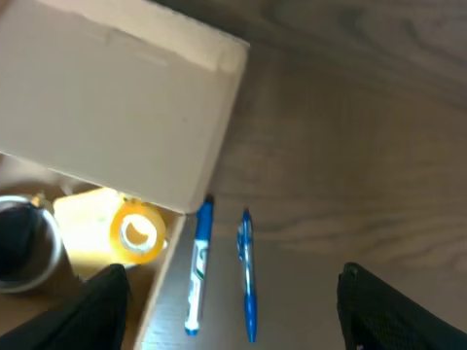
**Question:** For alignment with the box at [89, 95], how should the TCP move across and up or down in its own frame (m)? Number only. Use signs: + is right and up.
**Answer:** (-0.113, 0.024)

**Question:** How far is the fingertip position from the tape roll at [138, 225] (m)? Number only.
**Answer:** 0.220

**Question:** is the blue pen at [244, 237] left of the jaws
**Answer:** no

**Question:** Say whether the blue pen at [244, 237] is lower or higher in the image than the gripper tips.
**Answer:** higher

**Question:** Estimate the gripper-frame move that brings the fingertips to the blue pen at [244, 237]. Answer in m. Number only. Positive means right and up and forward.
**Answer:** (0.013, -0.134, 0.211)

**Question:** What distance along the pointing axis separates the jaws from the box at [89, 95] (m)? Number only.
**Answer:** 0.177

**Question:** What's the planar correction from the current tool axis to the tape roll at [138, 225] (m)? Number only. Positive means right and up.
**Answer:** (-0.089, -0.096)

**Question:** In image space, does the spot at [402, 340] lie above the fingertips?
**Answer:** no

